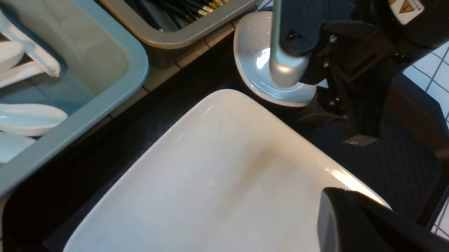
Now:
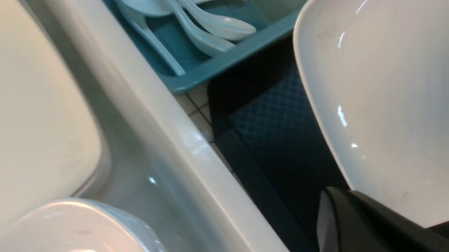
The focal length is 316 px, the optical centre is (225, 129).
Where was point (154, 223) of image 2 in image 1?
out of view
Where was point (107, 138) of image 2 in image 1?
out of view
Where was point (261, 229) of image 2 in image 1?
out of view
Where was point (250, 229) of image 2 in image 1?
out of view
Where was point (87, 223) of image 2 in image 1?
out of view
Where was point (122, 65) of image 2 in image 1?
out of view
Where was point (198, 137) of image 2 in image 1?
out of view
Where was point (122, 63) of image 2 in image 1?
out of view
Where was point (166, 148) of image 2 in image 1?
out of view
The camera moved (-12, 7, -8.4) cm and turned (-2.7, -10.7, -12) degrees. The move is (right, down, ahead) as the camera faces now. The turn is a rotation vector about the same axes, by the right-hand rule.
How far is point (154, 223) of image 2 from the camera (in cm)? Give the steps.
Match in image 1: out of view, so can't triangulate
Depth by eye: about 31.8 cm
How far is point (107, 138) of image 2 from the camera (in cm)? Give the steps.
Match in image 1: out of view, so can't triangulate
Depth by eye: about 33.5 cm
